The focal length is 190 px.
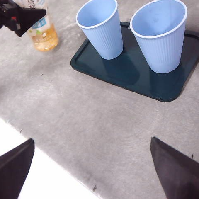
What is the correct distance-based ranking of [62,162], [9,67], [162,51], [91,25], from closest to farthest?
[162,51]
[62,162]
[91,25]
[9,67]

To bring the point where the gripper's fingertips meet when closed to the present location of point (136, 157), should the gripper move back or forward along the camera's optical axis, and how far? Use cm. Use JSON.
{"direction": "forward", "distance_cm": 18.8}

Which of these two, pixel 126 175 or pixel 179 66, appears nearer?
pixel 126 175

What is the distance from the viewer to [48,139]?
0.385 metres

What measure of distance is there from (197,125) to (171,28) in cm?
16.9

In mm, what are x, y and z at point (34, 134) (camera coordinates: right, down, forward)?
(-140, 76, 403)

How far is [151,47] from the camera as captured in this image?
0.296 m

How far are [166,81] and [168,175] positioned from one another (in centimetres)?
27.7

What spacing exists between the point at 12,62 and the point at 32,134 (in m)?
0.272

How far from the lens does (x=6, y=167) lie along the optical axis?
87 millimetres

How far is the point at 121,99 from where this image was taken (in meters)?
0.372

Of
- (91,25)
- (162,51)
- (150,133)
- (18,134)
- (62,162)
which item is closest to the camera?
(162,51)

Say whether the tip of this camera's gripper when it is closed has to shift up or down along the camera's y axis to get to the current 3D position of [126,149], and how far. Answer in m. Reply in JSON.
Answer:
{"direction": "down", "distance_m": 0.056}

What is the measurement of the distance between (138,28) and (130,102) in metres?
0.133

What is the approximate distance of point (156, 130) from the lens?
320 millimetres

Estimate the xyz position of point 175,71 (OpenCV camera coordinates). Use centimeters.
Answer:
(14.1, -5.3, 35.6)

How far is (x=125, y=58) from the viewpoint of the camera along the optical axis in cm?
41.3

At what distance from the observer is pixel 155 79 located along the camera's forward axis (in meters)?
0.362

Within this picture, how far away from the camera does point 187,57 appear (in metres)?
0.362

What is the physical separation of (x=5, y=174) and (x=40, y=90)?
39.4 cm

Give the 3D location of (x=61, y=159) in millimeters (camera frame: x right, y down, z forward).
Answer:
(-72, 114, 354)

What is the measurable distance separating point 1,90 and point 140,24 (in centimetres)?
40.6

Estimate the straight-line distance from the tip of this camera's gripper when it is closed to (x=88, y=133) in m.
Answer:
0.242

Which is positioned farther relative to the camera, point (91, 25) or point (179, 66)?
point (91, 25)

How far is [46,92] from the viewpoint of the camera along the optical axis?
0.452 metres

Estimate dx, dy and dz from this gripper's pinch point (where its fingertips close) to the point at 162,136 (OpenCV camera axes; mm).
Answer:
(107, 31, 190)

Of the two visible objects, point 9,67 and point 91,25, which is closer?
point 91,25
